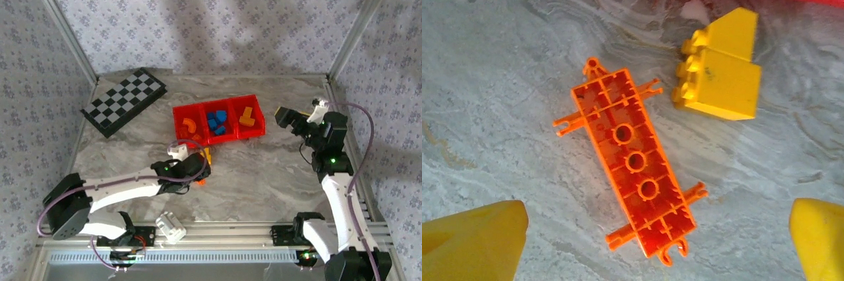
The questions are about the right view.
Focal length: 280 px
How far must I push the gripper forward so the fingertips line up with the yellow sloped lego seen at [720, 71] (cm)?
About 8.2 cm.
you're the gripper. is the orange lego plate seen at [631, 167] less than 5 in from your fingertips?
yes
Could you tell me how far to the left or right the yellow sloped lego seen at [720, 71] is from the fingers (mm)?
Maybe 36 mm to the right.
